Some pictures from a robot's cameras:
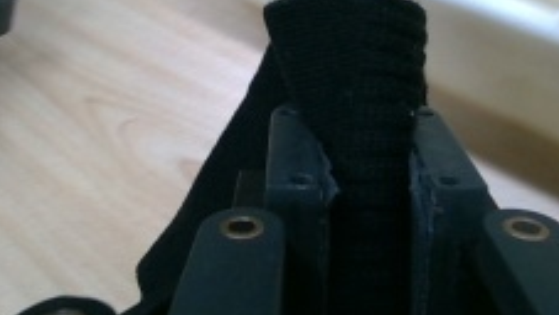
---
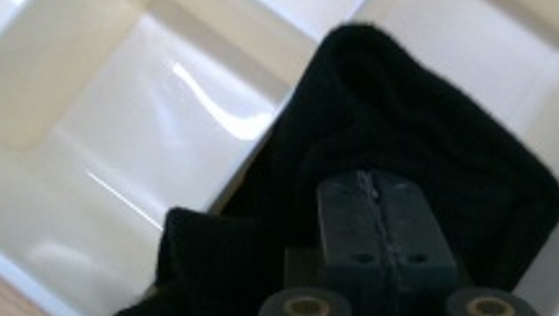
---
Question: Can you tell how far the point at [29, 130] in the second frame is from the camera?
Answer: 15.5 cm

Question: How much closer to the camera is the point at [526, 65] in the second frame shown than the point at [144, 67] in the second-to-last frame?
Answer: 11.3 cm

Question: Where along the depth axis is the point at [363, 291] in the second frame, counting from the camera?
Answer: 7.6 cm

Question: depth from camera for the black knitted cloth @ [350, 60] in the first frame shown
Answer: 8.8 cm

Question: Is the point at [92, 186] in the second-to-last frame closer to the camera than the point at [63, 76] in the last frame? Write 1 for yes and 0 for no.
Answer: 0

